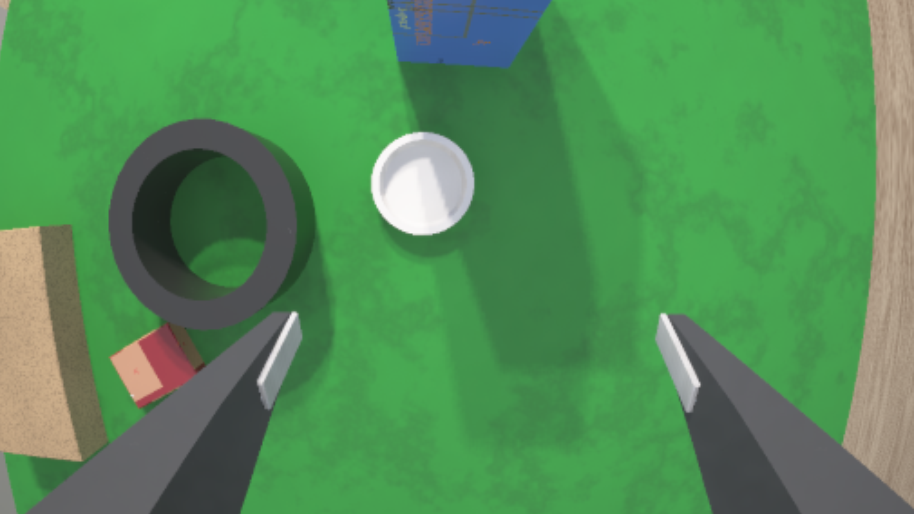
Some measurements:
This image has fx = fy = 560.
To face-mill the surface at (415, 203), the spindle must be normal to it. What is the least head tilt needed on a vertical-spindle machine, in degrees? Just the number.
0
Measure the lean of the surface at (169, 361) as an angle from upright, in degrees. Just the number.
90
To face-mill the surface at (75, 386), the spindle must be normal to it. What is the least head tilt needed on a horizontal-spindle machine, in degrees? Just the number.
0
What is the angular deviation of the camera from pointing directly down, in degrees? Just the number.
7
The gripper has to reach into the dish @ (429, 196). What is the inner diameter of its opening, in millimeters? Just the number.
47
